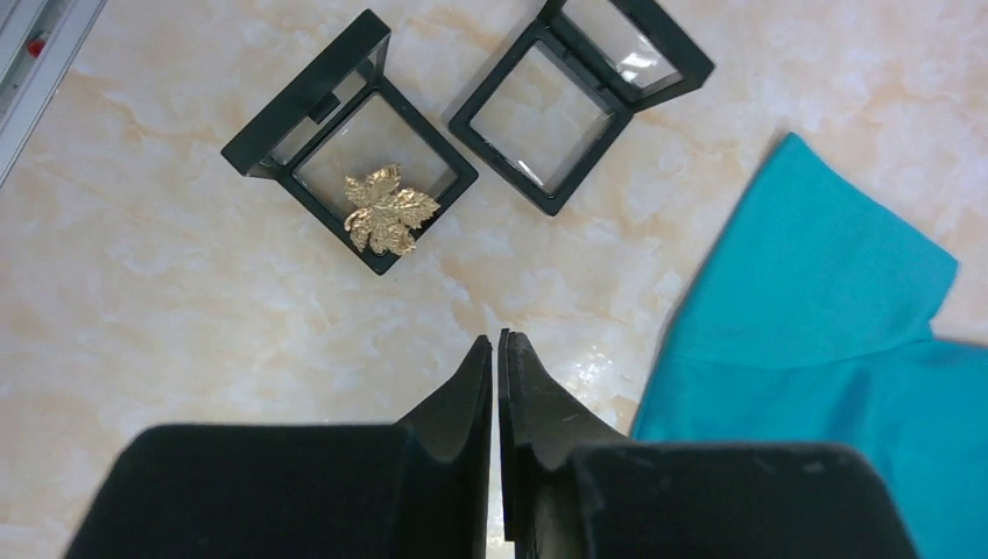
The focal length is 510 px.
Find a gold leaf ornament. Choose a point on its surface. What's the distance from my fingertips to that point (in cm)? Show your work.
Where the fingertips would meet: pixel (502, 345), depth ≈ 14.9 cm
Gold leaf ornament: pixel (388, 210), depth ≈ 23.9 cm
Ahead = object depth − fingertip depth = 23.9 − 14.9 = 9.0 cm
Right of the fingertips ≈ -5.4 cm
Down from the fingertips ≈ -5.2 cm
Distance = √(ahead² + right² + down²) = √(9.0² + (-5.4)² + (-5.2)²) = 11.7 cm
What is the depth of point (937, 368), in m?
0.306
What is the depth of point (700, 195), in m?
0.282
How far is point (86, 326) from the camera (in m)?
0.228
